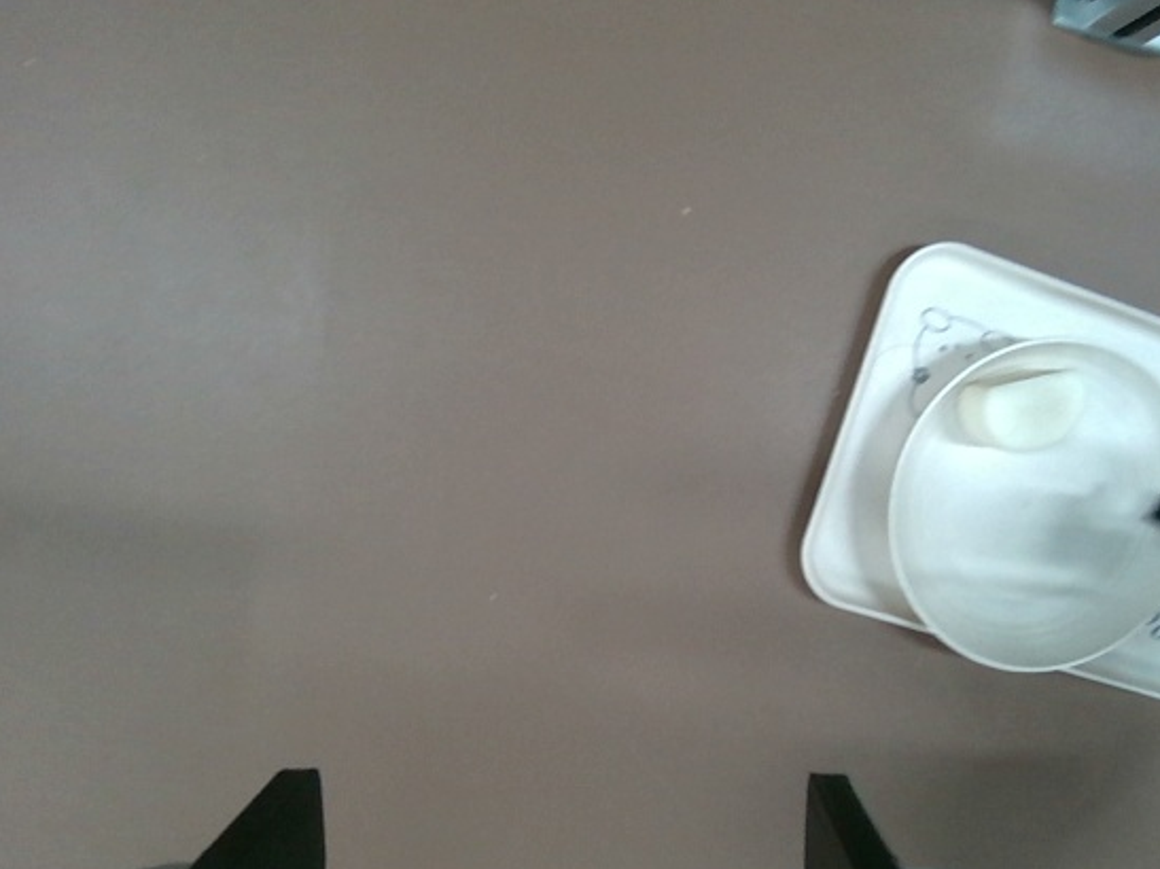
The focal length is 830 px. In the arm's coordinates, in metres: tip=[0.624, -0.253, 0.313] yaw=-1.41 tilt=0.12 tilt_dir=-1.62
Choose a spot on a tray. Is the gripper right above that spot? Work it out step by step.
Tray: pixel (959, 302)
Spot straight below the gripper: (535, 558)
Error right in the image: about 0.251 m
Error up in the image: about 0.146 m
Image right, in the arm's axes = (cos(yaw), sin(yaw)) = (cos(-1.41), sin(-1.41)) = (0.160, -0.987)
Image up, in the arm's axes = (-sin(yaw), cos(yaw)) = (0.987, 0.160)
Move = error right * image right + error up * image up = 0.251 * (0.160, -0.987) + 0.146 * (0.987, 0.160) = (0.184, -0.224) m
Goal = tip + move = (0.624, -0.253) + (0.184, -0.224) = (0.808, -0.477) m
Length of the move = sqrt(0.184^2 + (-0.224)^2) = 0.290 m
Lined up (within 0.02 m)? 0.290 >= 0.02, so no
